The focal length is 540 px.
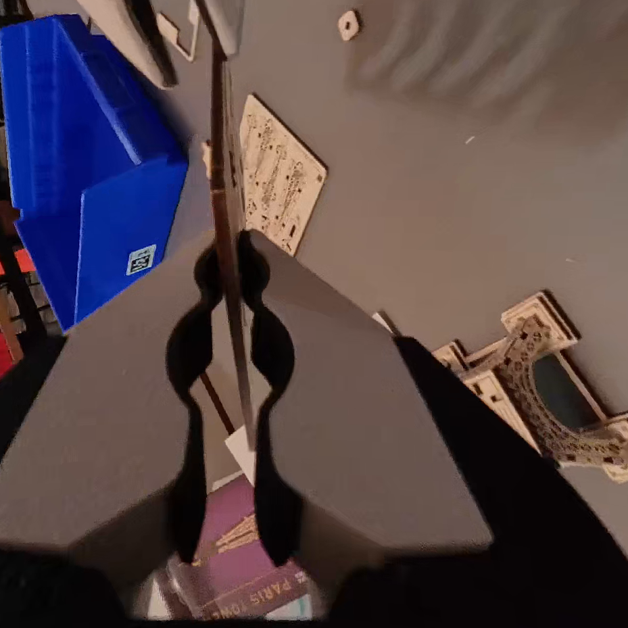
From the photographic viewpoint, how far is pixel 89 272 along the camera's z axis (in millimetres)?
490

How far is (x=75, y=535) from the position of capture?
62mm

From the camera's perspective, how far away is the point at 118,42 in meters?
0.138

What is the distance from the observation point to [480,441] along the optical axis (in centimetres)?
8.3

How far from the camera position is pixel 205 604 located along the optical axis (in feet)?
1.372

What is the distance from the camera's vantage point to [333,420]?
8.3cm

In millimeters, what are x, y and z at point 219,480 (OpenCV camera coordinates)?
(-122, 196, 641)

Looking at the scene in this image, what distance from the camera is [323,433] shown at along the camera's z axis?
0.080 metres

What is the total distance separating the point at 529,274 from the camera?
263mm

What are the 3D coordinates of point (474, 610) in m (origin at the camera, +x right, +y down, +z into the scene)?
(0.016, 0.031, 0.063)

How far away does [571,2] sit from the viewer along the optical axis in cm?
21.4
